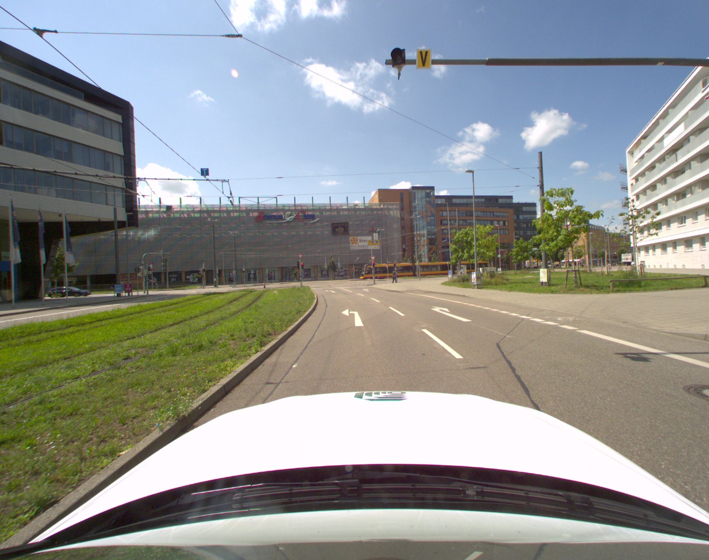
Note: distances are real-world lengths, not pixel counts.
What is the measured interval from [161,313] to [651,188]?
6194cm

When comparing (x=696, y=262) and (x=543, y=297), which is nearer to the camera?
(x=543, y=297)

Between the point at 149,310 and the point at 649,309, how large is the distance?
22052 millimetres

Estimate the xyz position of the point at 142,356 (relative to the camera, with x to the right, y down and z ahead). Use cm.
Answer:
(-412, 147, 657)

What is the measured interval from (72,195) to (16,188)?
23.8ft

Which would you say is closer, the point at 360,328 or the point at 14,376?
the point at 14,376

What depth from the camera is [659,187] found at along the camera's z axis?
132 feet

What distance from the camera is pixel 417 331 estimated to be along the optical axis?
26.8ft

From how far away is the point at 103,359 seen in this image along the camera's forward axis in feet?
20.6

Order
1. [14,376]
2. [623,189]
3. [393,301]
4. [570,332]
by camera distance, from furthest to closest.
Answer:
[623,189]
[393,301]
[570,332]
[14,376]

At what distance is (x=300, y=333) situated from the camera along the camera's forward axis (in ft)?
28.0

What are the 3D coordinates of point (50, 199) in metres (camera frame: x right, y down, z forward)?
(-28.56, -7.61, 31.95)

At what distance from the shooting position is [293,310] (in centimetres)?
1354

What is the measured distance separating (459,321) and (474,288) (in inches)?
582

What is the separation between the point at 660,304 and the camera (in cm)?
978

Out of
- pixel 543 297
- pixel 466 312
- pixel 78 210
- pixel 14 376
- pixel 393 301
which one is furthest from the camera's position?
pixel 78 210

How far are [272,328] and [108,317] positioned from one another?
1044 centimetres

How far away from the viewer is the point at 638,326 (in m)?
7.64

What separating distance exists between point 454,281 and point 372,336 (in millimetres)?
26849

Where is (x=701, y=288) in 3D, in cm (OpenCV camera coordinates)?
(1649, 43, 1394)

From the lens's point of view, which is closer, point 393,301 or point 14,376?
point 14,376

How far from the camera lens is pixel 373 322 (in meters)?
10.1

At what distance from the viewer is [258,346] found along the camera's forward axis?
20.7 feet
